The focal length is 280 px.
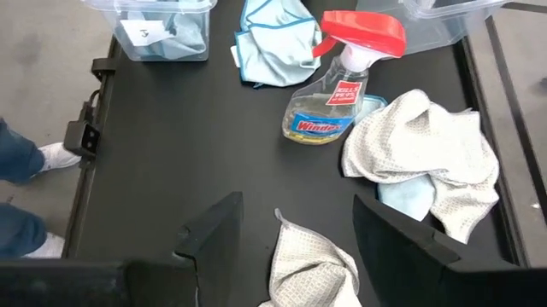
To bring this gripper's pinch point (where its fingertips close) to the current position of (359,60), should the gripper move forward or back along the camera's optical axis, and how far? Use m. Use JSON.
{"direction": "forward", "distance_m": 0.187}

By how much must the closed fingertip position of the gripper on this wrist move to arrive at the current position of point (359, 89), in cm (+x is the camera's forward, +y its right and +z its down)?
(23.7, 9.6, -10.1)

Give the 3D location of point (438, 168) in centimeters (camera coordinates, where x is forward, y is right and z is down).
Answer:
(46.0, 27.6, 2.1)

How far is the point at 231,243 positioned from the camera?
0.08m

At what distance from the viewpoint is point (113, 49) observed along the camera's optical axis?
1.723ft

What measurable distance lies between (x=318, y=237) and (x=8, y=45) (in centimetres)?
181.2

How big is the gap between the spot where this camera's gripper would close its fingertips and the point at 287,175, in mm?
380

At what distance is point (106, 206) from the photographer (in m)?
0.43

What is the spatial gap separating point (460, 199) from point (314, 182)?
10.14 inches

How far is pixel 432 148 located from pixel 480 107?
179 mm

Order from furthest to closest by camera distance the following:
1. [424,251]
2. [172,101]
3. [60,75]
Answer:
[60,75], [172,101], [424,251]

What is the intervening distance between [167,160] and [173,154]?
1.4 centimetres

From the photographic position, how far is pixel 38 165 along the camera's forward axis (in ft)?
3.58

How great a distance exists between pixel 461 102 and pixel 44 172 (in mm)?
1547

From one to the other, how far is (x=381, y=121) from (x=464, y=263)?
1.550 ft

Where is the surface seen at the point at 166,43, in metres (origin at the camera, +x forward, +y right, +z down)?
(0.465, -0.183, -0.190)

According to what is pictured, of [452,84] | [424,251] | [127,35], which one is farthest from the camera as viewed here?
[452,84]

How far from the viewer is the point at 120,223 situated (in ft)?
1.41

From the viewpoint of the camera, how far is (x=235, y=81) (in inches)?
21.04

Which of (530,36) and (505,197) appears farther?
(530,36)

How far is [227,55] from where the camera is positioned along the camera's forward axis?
55.1 centimetres

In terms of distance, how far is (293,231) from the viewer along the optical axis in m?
0.45

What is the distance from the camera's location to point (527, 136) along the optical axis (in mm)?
1652

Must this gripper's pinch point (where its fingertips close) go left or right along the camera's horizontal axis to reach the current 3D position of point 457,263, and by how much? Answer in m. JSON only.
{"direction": "right", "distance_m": 0.028}

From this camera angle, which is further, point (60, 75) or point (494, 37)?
point (494, 37)

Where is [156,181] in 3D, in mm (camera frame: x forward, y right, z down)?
(456, -195, 42)

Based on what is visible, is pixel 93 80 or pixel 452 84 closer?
pixel 452 84
